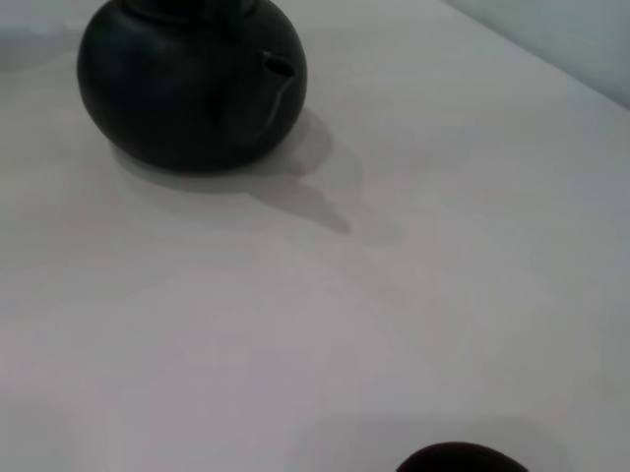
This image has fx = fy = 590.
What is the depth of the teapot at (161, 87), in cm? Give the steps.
Actual span ≈ 12.4 cm
Opposite edges: (80, 87), (306, 87)
Span in the image = 306 - 80 = 226 px
Depth = focal length · actual span / span in the image = 590 · 12.4 / 226 = 32.4 cm
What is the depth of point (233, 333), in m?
0.252
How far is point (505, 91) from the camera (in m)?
0.454
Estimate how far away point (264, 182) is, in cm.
34.3
